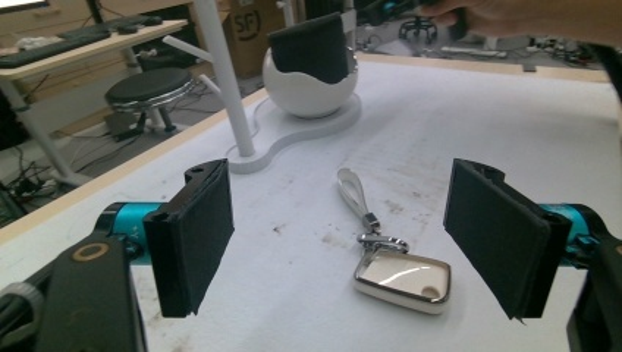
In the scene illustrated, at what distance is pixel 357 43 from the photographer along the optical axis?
300.2cm

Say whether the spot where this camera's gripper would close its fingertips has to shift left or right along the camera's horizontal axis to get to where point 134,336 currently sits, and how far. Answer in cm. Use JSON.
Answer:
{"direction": "left", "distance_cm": 3.5}

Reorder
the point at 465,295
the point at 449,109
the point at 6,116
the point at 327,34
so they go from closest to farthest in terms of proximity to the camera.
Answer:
1. the point at 465,295
2. the point at 327,34
3. the point at 449,109
4. the point at 6,116

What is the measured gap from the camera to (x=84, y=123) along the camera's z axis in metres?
2.178

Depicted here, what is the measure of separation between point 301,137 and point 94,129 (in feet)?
7.577

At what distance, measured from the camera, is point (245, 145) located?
392 mm

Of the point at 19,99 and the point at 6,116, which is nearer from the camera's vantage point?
the point at 19,99

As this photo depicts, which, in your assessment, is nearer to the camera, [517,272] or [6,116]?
[517,272]

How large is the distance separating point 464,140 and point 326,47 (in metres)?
0.211

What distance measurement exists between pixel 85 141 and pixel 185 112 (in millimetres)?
650

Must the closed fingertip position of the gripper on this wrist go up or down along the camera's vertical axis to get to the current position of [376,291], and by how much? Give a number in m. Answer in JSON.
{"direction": "down", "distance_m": 0.075}

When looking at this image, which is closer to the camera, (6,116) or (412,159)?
(412,159)

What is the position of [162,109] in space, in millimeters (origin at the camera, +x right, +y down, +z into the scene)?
(-576, -258, 1225)

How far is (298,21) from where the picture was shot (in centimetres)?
230.9

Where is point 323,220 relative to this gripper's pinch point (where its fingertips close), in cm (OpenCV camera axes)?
(0.2, 3.6, 19.6)

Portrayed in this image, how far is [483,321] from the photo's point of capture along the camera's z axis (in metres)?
0.213

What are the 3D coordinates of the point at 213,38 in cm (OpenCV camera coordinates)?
(-9.9, -13.9, 32.1)

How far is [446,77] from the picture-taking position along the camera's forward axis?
1.878 feet

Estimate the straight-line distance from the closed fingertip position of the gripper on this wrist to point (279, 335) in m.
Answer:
0.153

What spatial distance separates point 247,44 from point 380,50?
1.134 meters

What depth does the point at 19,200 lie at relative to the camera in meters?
1.550

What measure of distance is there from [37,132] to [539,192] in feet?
6.087

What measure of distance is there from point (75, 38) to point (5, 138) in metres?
1.202

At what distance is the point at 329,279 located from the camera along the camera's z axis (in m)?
0.254

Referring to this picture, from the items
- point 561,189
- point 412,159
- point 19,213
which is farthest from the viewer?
point 19,213

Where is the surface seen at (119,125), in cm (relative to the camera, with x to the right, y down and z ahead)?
(-125.2, -33.1, 206.7)

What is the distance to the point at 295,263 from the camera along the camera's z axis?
0.889ft
